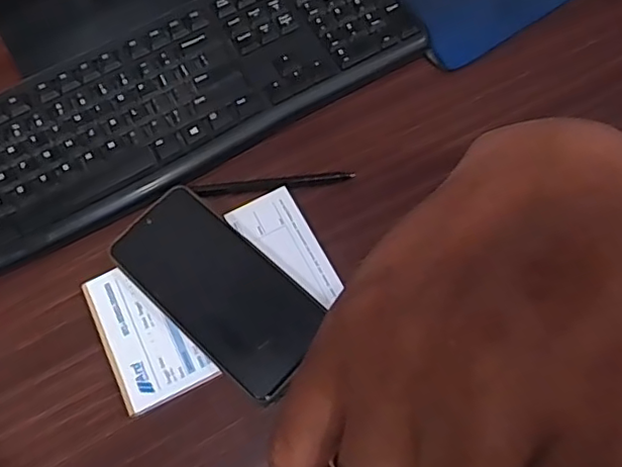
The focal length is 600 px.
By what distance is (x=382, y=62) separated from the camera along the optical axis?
19.27 inches

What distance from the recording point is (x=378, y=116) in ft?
1.569

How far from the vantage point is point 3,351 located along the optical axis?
429 mm

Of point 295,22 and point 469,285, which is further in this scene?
point 295,22

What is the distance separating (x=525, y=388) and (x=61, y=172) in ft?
1.431

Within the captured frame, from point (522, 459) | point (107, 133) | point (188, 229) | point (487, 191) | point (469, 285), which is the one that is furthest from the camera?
point (107, 133)

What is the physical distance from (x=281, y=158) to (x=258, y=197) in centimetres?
3.8

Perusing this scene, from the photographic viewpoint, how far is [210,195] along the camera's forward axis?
18.22 inches

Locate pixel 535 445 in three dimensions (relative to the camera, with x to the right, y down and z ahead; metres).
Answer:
(0.038, 0.036, 0.102)

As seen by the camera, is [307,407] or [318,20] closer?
[307,407]

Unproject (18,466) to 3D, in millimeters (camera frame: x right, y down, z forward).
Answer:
(-194, 155, 397)

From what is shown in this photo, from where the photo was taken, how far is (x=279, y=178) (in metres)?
0.464

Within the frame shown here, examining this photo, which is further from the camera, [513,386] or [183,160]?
[183,160]

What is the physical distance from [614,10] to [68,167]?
0.472m

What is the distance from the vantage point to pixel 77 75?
0.502 meters

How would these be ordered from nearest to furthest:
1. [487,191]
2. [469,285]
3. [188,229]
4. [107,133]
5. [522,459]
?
[522,459] → [469,285] → [487,191] → [188,229] → [107,133]

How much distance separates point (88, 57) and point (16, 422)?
0.971 ft

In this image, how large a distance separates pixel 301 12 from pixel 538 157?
0.399 m

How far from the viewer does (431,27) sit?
507mm

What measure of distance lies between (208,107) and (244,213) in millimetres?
94

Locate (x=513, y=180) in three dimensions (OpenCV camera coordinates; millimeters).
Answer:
(51, -13, 151)

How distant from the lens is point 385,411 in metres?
0.124

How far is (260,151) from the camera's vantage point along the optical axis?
0.478 metres
